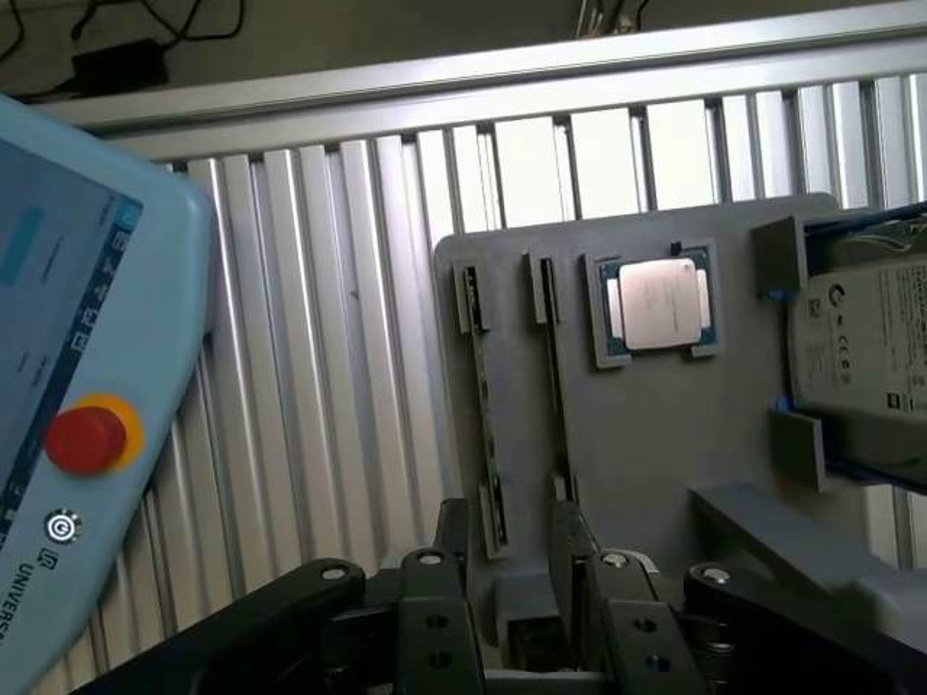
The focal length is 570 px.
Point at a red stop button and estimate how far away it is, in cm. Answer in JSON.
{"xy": [84, 440], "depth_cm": 24.6}
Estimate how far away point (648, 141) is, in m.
0.296
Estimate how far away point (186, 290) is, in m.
0.264
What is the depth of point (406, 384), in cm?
30.1
